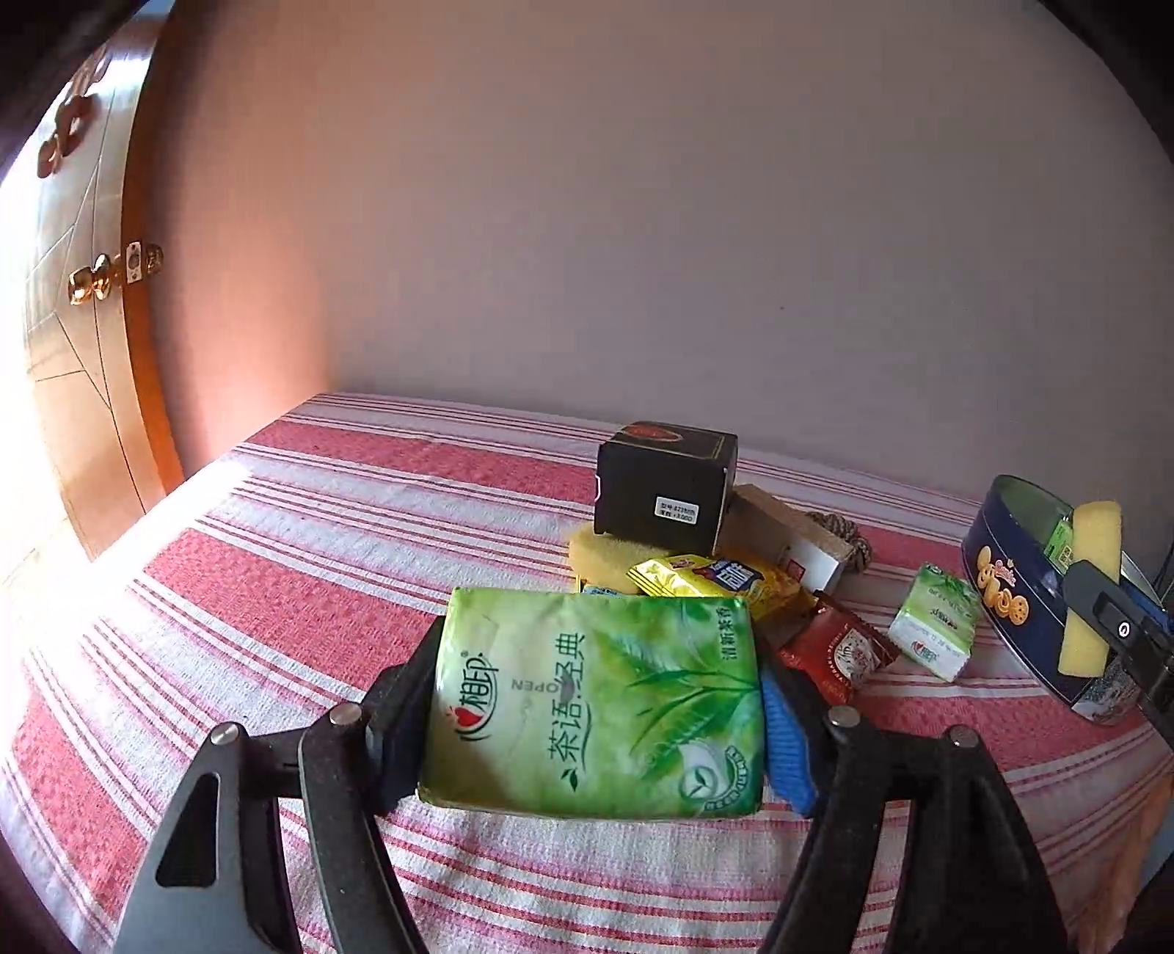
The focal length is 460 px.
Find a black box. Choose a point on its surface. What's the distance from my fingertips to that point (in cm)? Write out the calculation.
Where the fingertips would meet: pixel (589, 618), depth ≈ 13.1 cm
Black box: pixel (665, 477), depth ≈ 21.5 cm
Forward = object depth - fingertip depth = 21.5 - 13.1 = 8.4 cm
Right of the fingertips ≈ 3.6 cm
Down from the fingertips ≈ -4.5 cm
Distance = √(forward² + right² + down²) = √(8.4² + 3.6² + (-4.5)²) = 10.2 cm
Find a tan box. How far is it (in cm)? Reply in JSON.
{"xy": [785, 535], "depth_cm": 24.3}
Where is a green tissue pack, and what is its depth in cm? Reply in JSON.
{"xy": [594, 703], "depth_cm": 9.2}
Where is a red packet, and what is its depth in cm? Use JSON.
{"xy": [836, 653], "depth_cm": 18.4}
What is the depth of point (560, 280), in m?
0.391
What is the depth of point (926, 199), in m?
0.275
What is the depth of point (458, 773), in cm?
8.0
